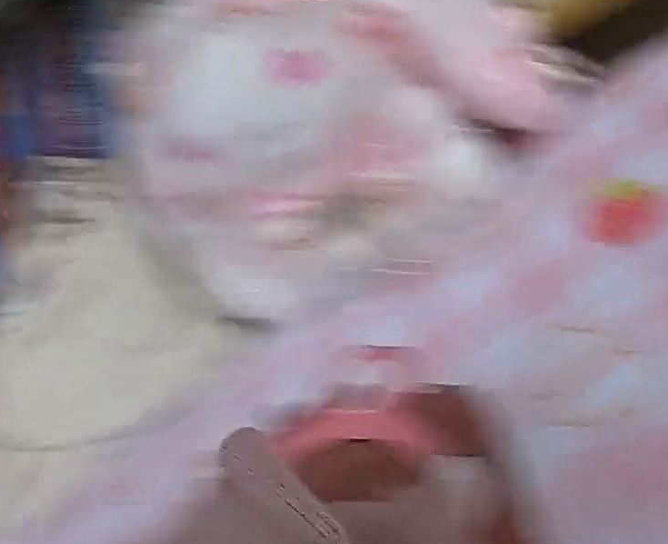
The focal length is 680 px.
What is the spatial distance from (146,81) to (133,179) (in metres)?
0.064

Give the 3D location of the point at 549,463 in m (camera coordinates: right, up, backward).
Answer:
(0.070, -0.060, -0.204)

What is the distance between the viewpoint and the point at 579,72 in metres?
0.337

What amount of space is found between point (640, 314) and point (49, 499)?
365 millimetres

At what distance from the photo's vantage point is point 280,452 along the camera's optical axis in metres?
0.287

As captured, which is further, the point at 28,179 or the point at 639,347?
the point at 28,179

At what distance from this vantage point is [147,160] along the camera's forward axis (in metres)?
0.317

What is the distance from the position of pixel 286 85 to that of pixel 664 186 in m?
0.159

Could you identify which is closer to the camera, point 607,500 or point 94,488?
point 607,500

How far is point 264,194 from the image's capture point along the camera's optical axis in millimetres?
313

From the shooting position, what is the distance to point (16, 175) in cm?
43.5

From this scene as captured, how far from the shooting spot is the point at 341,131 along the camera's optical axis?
0.295 m

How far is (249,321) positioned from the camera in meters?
0.371

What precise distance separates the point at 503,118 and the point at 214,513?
0.229m

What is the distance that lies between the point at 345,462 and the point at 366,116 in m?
0.147

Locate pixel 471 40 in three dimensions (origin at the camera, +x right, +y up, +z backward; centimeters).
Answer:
(6.0, 10.5, -28.8)

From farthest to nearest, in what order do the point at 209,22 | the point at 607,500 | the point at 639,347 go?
the point at 209,22
the point at 639,347
the point at 607,500

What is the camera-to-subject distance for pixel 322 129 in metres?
0.293

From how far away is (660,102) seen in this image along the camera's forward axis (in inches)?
11.24

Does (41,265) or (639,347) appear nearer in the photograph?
(639,347)

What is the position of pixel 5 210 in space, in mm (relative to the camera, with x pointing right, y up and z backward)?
(-231, 52, -443)

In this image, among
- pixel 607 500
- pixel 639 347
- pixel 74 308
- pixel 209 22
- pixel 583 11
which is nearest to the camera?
pixel 607 500

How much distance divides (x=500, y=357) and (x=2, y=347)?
337 mm
